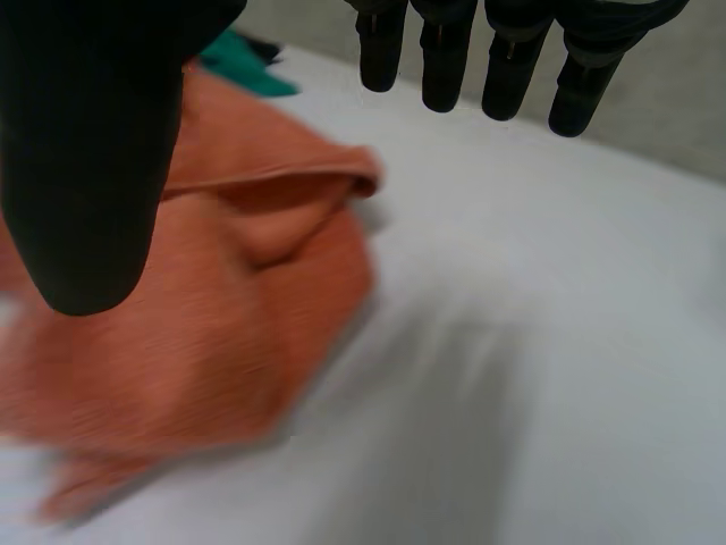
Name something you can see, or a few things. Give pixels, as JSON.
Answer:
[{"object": "orange towel", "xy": [217, 295]}]

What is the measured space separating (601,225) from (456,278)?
0.196m

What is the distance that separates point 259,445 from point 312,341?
61mm

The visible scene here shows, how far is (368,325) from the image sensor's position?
0.258m

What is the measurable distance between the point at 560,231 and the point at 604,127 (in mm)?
346

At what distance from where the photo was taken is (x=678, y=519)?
187mm

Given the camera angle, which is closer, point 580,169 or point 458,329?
point 458,329

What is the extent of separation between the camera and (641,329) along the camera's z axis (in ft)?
0.953

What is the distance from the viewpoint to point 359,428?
0.202 meters

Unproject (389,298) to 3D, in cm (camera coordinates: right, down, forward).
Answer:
(1.9, 1.8, 28.1)

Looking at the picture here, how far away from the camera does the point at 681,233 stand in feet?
1.401

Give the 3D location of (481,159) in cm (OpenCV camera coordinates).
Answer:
(13.7, -12.2, 50.0)

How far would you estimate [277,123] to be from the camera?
35.2cm

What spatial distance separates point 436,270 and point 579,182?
0.281 meters

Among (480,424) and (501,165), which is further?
(501,165)

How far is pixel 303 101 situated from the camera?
0.566 metres

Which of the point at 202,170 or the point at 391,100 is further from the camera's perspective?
the point at 391,100

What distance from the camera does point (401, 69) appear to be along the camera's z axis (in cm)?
76.1
